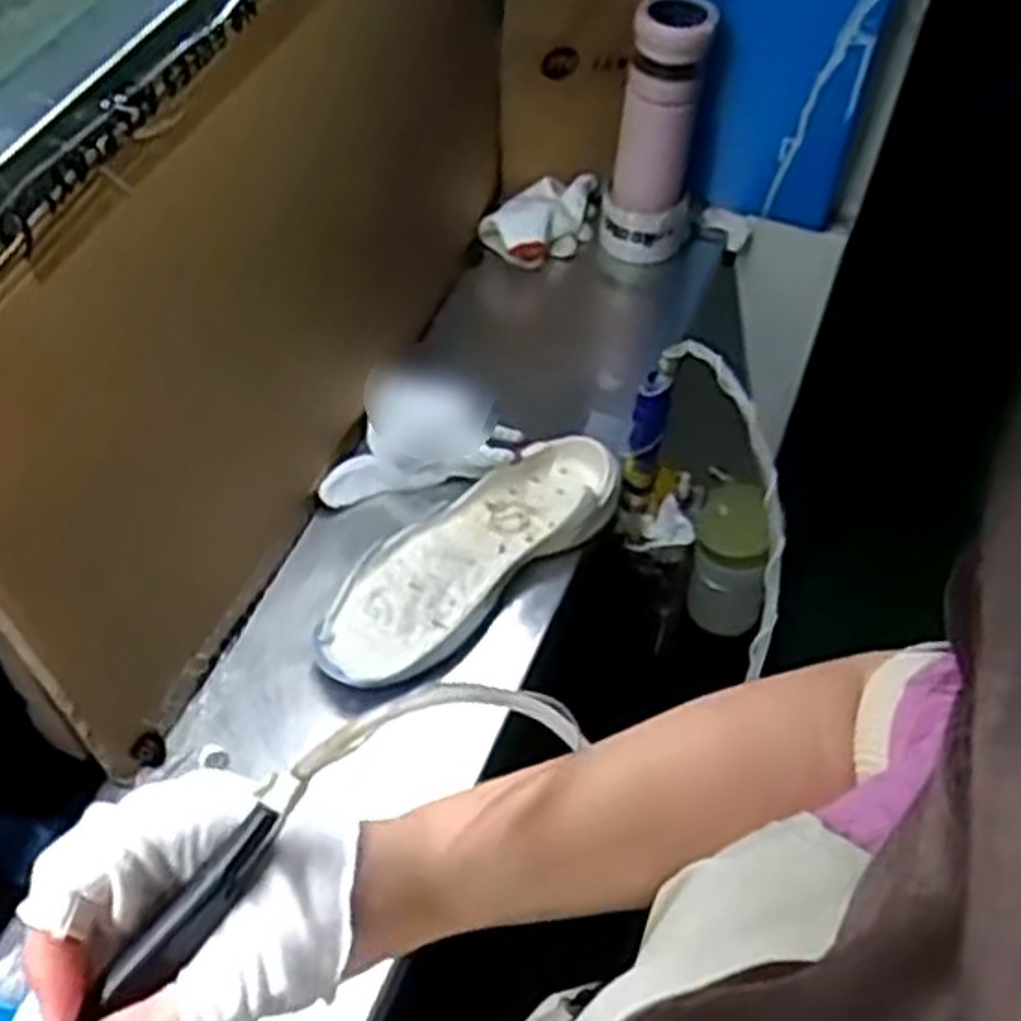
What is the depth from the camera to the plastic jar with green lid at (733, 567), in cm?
98.8
